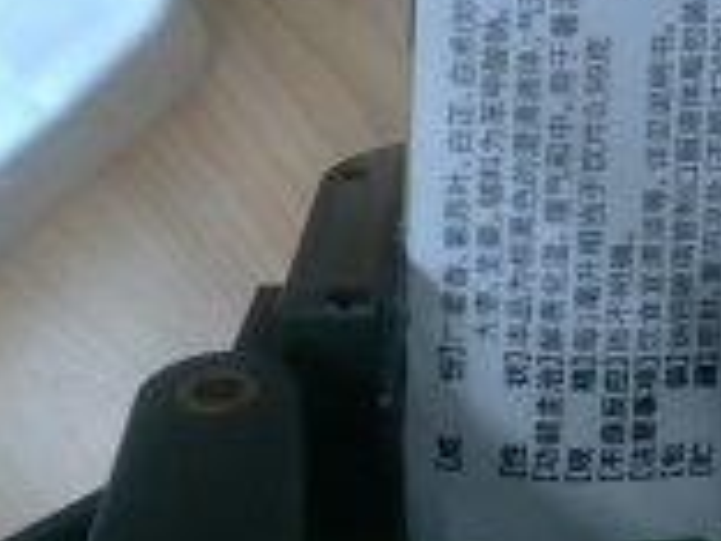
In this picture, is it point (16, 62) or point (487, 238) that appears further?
point (16, 62)

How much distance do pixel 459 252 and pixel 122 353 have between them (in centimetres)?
22.3

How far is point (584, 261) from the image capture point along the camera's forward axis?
83 mm

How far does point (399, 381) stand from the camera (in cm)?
8.3

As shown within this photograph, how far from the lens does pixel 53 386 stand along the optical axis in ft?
0.96

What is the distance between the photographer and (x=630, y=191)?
3.22 inches

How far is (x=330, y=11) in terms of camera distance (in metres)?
0.28

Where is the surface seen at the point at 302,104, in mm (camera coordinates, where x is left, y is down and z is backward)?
(16, -48, -287)

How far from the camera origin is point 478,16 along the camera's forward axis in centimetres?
8.0

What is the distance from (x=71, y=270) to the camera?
0.29m

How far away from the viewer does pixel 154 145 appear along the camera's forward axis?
0.29 m

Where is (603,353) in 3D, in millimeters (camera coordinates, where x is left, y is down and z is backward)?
(-20, 7, -84)

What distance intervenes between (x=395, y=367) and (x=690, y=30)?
0.121 feet

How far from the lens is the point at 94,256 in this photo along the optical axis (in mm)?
290

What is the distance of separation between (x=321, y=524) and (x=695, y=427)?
0.106 ft

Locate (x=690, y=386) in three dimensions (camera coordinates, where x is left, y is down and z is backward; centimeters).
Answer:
(-2.8, 1.0, -8.4)

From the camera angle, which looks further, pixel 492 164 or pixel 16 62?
pixel 16 62

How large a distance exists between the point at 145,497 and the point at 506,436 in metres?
0.03

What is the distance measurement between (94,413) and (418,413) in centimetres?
22.4

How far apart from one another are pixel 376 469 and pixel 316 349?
0.44 inches
